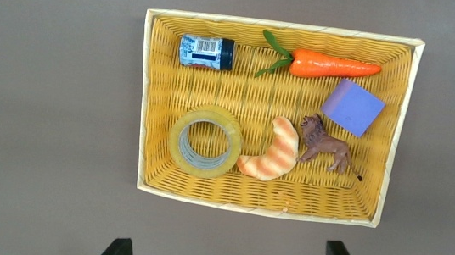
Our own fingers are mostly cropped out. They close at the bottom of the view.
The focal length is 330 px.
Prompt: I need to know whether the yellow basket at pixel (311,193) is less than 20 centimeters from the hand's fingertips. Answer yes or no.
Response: no

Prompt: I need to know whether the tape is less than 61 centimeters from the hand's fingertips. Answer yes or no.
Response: yes

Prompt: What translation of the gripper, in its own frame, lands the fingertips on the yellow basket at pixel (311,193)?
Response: 11.1 centimeters to the right, 9.3 centimeters down, 37.8 centimeters forward

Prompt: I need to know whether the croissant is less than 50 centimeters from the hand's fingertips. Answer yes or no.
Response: yes

